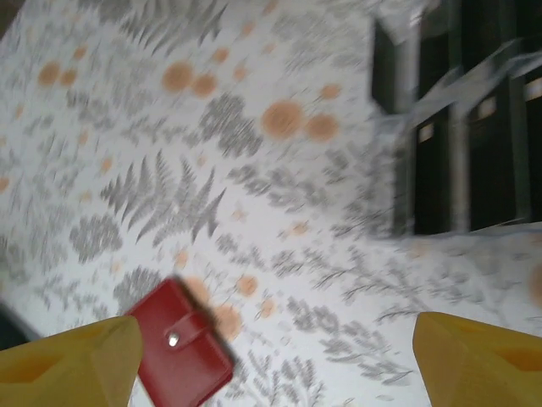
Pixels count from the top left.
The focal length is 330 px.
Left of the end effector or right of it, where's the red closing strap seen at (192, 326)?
Looks like left.
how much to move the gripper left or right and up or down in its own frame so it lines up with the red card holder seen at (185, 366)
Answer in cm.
It's 7.6 centimeters left and 17.3 centimeters down in the gripper's frame.
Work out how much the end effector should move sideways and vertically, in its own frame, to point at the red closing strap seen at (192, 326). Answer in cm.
Move 6.9 centimeters left and 14.2 centimeters down.
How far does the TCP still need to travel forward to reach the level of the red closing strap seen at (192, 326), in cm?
That'd be 14.2 centimeters.
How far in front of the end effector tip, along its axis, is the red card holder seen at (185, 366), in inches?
The red card holder seen at (185, 366): 5.0 inches.
